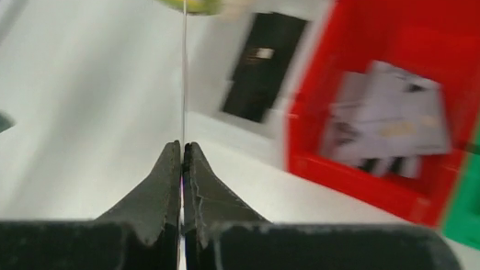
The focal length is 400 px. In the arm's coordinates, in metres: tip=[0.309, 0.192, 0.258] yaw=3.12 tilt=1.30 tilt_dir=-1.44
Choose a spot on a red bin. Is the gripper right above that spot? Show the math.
Red bin: at (422, 20)
Where the gripper would land: (315, 214)
Offset right in the picture ≈ 0.114 m
Offset up in the picture ≈ 0.154 m
Picture right, in the arm's axes = (cos(yaw), sin(yaw)) = (cos(3.12), sin(3.12)) = (-1.000, 0.022)
Picture up, in the arm's axes = (-sin(yaw), cos(yaw)) = (-0.022, -1.000)
Move = offset right * picture right + offset up * picture up = 0.114 * (-1.000, 0.022) + 0.154 * (-0.022, -1.000) = (-0.117, -0.151) m
Target = tip + move = (0.309, 0.192) + (-0.117, -0.151) = (0.192, 0.041) m
Distance to move = sqrt((-0.117)^2 + (-0.151)^2) = 0.191 m
Lined up (within 0.02 m)? 0.191 >= 0.02, so no
